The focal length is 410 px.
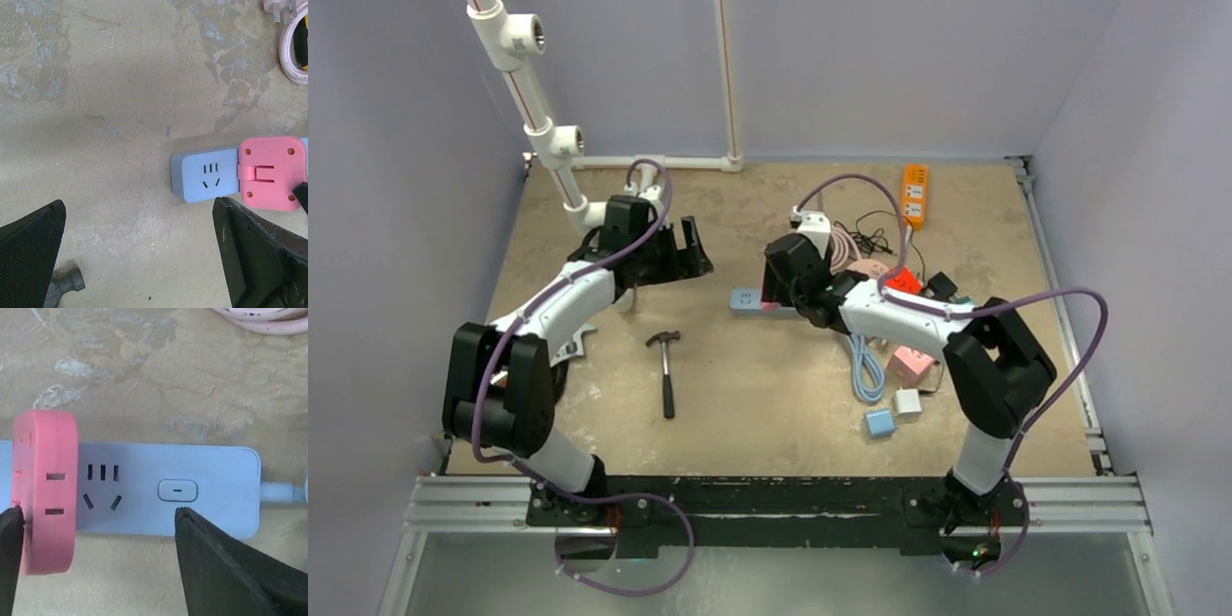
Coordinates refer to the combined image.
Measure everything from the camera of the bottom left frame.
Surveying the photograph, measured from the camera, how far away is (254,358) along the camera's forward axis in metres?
0.221

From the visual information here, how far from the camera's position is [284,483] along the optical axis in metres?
0.203

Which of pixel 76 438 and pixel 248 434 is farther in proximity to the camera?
pixel 248 434

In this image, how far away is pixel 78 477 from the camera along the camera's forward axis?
0.635 ft

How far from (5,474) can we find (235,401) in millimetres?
126

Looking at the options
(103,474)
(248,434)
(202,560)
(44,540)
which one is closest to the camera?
(202,560)

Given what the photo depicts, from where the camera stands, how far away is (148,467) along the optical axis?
0.195 meters

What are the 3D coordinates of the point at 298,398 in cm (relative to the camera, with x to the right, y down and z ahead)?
(7.4, -3.4, 22.0)

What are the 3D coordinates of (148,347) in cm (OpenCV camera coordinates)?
(-0.4, -6.3, 22.2)

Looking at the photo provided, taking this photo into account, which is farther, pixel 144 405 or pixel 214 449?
pixel 144 405

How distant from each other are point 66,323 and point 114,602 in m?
0.158

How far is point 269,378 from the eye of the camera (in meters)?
0.221

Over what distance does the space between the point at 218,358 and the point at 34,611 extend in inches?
6.83

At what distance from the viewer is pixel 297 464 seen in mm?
221

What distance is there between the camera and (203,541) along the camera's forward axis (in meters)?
0.112

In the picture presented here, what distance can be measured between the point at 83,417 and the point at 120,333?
5.1 cm

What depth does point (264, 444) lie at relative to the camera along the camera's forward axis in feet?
0.725
